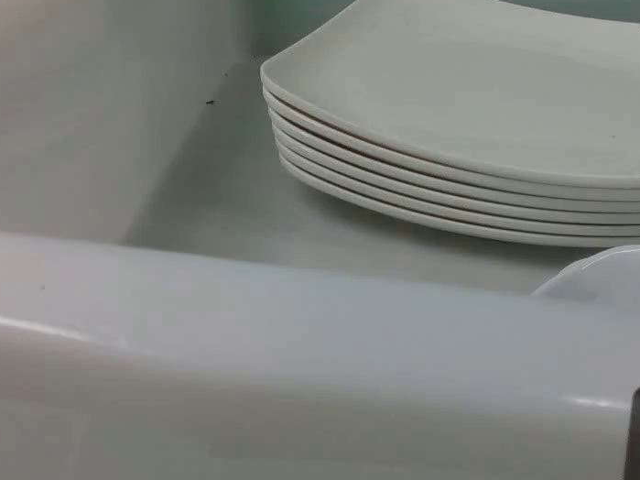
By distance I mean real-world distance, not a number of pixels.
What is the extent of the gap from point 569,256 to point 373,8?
8.72 inches

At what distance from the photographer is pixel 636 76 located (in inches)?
19.35

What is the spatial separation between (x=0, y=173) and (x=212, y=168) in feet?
0.584

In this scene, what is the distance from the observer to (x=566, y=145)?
429mm

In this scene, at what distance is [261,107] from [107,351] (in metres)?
0.407

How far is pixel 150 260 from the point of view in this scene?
0.163 metres

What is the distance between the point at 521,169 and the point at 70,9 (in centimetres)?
20.4

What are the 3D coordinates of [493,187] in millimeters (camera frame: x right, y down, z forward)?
(80, -24, 376)

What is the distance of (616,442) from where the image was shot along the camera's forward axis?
5.33 inches

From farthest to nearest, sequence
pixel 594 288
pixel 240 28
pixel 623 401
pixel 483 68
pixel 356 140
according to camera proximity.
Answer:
pixel 240 28
pixel 483 68
pixel 356 140
pixel 594 288
pixel 623 401

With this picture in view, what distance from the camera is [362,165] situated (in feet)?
1.306

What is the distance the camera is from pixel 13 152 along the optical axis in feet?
1.029

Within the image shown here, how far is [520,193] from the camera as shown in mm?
374

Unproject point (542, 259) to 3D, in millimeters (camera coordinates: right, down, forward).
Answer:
(112, 10, 411)

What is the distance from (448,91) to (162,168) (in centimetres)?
16.9

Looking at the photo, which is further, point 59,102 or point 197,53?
point 197,53

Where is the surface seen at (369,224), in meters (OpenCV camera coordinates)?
(0.026, -0.008, 0.432)

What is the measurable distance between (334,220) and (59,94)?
151 millimetres

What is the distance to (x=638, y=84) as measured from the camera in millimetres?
484

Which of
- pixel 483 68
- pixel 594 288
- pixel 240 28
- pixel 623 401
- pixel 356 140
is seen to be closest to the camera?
pixel 623 401

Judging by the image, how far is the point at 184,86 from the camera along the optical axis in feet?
1.643

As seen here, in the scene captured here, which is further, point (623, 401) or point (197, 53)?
point (197, 53)

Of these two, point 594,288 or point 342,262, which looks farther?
point 342,262
